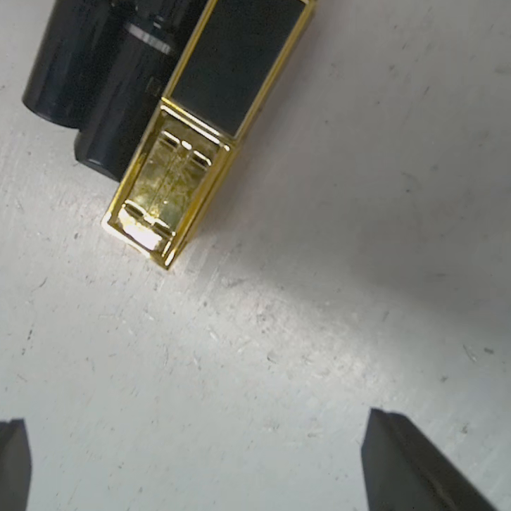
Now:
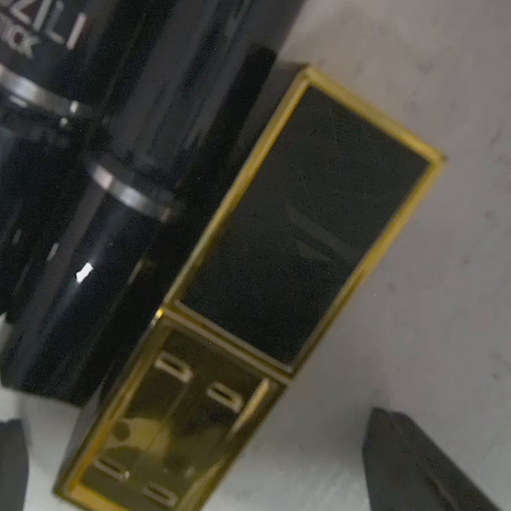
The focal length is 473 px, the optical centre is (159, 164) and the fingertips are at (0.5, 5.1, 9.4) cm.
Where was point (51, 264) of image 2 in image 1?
[105, 88]
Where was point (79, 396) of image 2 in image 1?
[117, 166]
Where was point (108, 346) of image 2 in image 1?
[135, 133]
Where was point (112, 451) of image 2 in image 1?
[137, 194]
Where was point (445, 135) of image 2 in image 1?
[357, 13]
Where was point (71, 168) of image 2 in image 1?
[118, 32]
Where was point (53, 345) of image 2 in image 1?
[105, 133]
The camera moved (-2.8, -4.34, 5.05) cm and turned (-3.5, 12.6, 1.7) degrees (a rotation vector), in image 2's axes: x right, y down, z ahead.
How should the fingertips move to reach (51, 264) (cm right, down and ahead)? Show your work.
Same point in image 1: (105, 88)
Lens distortion: small
Corrected for the turn = (105, 88) rotated by (3.5, -12.6, -1.7) degrees = (-9, 56)
Disparity in y = 56 - 264 = -208 px
Pixels from centre = 56 - 164 = -108 px
Depth = (focal length × move down - pixels from centre × move ahead) / disparity = (473 × (-4.34) - (-108) × 5.05) / (-208) = (-2052.82 - (-545.4)) / (-208) = -1507.42 / (-208) = 7.2 cm
Right of the camera = (x - centre x) × depth / focal length = (51 - 159) × 7.2 / 473 = -1.6 cm
Down from the camera = (y - centre y) × depth / focal length = (264 - 164) × 7.2 / 473 = 1.5 cm
From the fingertips = (right, down, depth) - fingertips = (-1.6, 1.5, 7.2) - (0.5, 5.1, 9.4) = (-2.1, -3.6, -2.2) cm
Would the fingertips close on that exact spot? no
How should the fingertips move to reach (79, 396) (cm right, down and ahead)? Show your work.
Same point in image 1: (117, 166)
Lens distortion: small
Corrected for the turn = (117, 166) rotated by (3.5, -12.6, -1.7) degrees = (8, 139)
Disparity in y = 139 - 396 = -257 px
Pixels from centre = 139 - 164 = -25 px
Depth = (focal length × move down - pixels from centre × move ahead) / disparity = (473 × (-4.34) - (-25) × 5.05) / (-257) = (-2052.82 - (-126.25)) / (-257) = -1926.57 / (-257) = 7.5 cm
Right of the camera ≈ -1.3 cm
Down from the camera ≈ 3.4 cm
From the fingertips = (right, down, depth) - fingertips = (-1.3, 3.4, 7.5) - (0.5, 5.1, 9.4) = (-1.8, -1.7, -1.9) cm
Would the fingertips close on that exact spot? no
